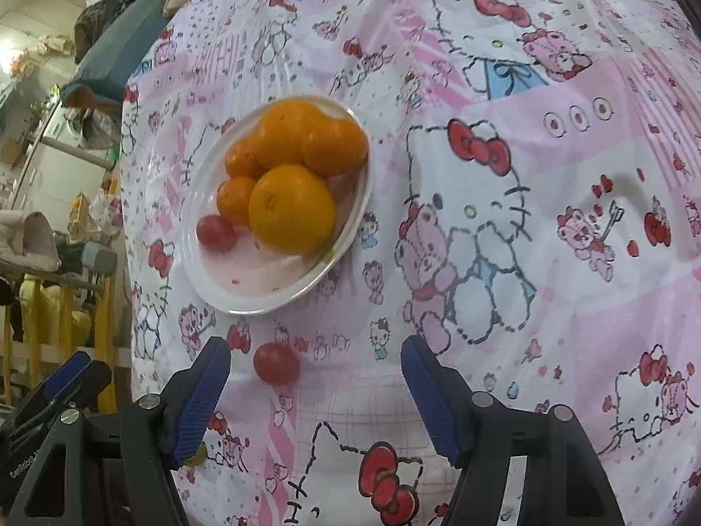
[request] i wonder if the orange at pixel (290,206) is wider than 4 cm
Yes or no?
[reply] yes
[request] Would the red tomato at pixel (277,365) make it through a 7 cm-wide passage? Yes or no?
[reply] yes
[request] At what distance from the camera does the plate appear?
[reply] approx. 24.4 cm
